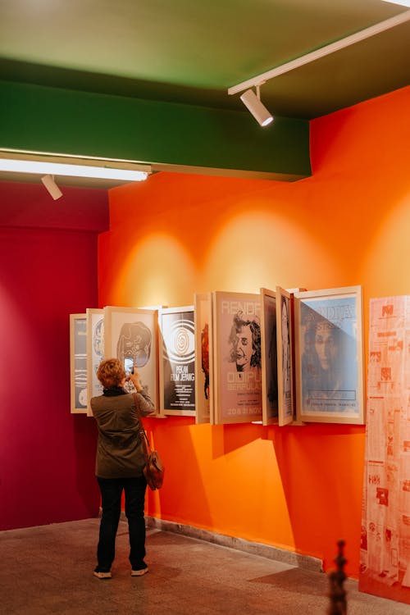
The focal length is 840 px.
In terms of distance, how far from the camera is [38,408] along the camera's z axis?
8867 millimetres

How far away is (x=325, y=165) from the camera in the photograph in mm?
6633

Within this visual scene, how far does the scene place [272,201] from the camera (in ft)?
23.3

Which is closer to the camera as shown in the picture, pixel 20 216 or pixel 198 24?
pixel 198 24

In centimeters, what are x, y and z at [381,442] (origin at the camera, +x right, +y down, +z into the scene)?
(122, 93, 583)

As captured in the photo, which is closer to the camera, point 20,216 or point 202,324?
point 202,324

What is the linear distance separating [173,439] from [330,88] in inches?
154

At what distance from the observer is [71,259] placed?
30.4 feet

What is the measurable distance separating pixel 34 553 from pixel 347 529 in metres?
2.93

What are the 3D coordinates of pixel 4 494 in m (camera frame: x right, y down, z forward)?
(-2.05, 1.92, 8.62)

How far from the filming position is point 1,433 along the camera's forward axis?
28.3ft

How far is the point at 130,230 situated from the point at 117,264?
1.38ft

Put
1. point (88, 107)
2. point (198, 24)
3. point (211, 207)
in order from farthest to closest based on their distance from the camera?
point (211, 207), point (88, 107), point (198, 24)

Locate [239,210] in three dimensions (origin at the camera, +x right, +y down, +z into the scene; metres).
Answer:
(0.30, -0.86, 7.48)

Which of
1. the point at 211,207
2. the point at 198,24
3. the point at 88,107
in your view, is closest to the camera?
the point at 198,24

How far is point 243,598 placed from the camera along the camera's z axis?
5883 millimetres

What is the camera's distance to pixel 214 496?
775cm

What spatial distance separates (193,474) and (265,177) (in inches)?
118

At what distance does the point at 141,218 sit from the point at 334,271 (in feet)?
9.78

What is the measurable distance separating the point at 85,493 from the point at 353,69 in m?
5.56

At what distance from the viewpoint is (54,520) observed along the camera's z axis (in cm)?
891

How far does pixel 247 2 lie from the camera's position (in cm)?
439

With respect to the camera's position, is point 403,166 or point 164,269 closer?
point 403,166
